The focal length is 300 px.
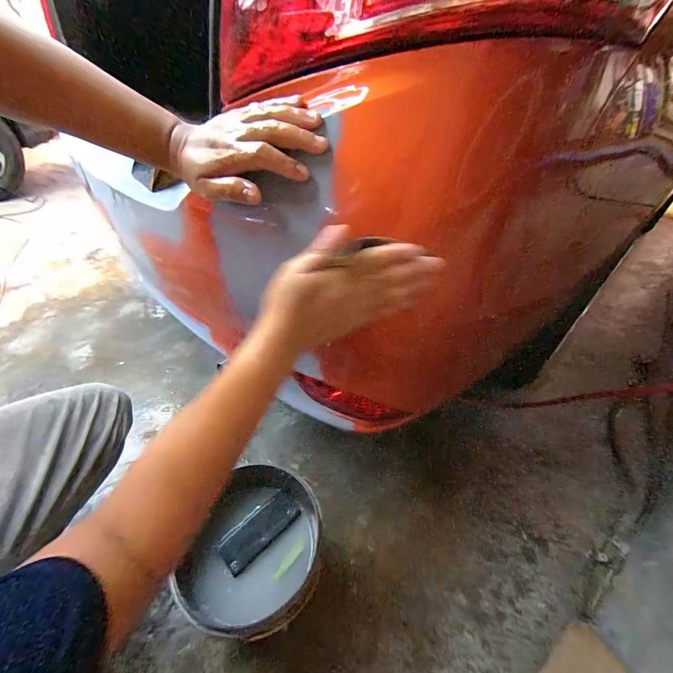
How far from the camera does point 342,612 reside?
0.595 m

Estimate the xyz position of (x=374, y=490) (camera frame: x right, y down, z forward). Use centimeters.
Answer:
(9.9, 40.0, 78.7)

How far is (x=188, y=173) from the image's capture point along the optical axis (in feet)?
1.031

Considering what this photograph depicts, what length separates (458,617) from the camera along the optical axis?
0.599 meters

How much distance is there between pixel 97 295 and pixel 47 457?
1.056 meters

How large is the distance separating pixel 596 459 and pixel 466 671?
2.216 feet

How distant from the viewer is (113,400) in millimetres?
591

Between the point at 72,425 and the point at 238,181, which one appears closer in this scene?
the point at 238,181

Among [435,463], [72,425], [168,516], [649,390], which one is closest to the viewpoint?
[168,516]

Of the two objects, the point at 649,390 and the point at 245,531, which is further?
the point at 649,390

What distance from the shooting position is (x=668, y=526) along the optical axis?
0.692 metres

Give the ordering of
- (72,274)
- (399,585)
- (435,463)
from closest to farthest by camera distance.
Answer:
(399,585) → (435,463) → (72,274)

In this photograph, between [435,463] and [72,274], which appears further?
[72,274]

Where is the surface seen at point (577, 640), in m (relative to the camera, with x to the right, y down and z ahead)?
(0.467, 0.589, 0.586)

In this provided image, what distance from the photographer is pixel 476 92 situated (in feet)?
0.947

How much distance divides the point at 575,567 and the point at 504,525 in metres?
0.151

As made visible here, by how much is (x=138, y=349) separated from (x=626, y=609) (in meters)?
1.455

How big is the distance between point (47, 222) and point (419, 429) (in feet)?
7.791

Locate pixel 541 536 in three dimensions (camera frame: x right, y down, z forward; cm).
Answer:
(49.6, 48.3, 73.1)

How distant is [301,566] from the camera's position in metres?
0.530

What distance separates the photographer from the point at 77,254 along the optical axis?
4.979 ft

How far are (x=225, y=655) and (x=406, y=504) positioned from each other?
0.462 m

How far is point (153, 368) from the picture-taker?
3.292 ft
